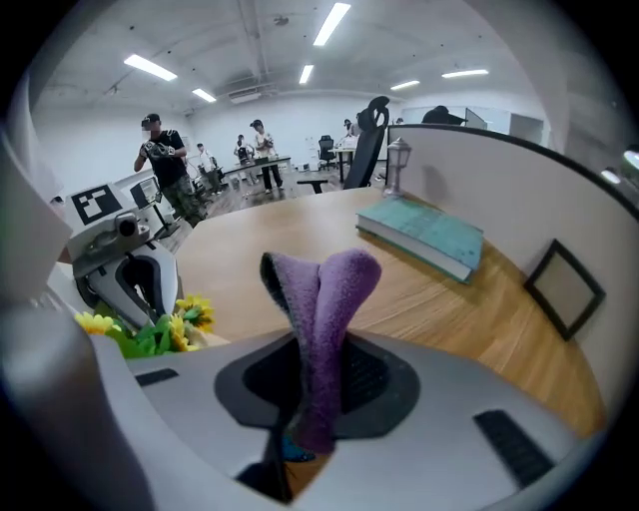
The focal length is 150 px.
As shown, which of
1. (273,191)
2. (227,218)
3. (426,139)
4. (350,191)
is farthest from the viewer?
(273,191)

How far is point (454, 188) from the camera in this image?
1.008 ft

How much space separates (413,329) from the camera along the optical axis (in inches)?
5.99

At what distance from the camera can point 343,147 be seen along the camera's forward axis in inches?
112.52

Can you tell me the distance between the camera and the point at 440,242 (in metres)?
0.218

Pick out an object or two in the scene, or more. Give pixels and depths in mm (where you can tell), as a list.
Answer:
- little lamp (397, 165): 387 mm
- plant (149, 333)
- cloth (322, 299): 87 mm

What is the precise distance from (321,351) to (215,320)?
7.67 inches

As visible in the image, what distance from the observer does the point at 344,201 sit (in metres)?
0.465

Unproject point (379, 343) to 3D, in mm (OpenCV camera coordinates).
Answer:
(33, 50, 71)

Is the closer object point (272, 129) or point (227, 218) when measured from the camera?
point (227, 218)

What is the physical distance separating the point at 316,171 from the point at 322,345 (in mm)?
5400

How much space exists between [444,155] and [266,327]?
22.35 inches

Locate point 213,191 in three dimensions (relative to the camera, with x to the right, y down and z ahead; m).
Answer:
(-3.274, -1.873, 3.856)

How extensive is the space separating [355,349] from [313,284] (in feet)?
0.147

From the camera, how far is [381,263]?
24.1cm

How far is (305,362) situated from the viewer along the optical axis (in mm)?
76

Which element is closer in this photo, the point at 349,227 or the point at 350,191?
the point at 349,227

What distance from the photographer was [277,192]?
10.815 feet
